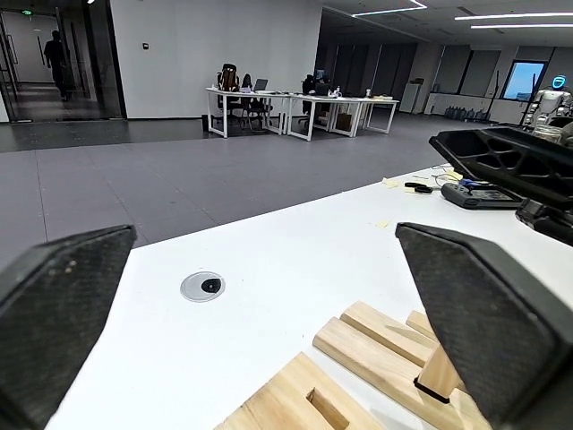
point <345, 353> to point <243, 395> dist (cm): 11
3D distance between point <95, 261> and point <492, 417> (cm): 10
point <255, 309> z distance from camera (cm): 35
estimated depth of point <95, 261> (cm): 8
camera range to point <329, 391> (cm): 24
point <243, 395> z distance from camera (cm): 25
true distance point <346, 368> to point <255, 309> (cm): 13
